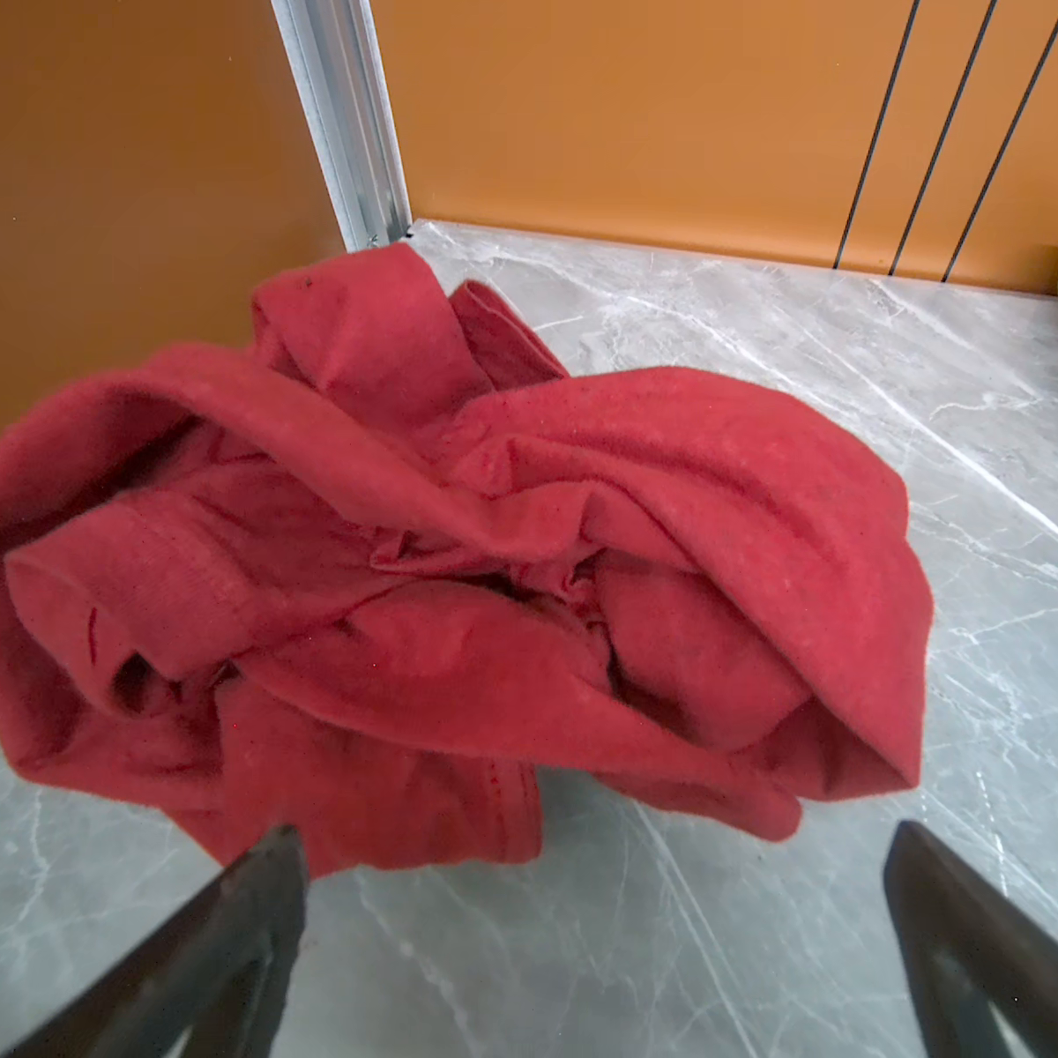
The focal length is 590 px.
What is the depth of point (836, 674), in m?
0.142
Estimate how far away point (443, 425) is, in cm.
20.1
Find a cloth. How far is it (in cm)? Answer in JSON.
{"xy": [329, 578], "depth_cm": 16.7}
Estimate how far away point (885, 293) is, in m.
0.369
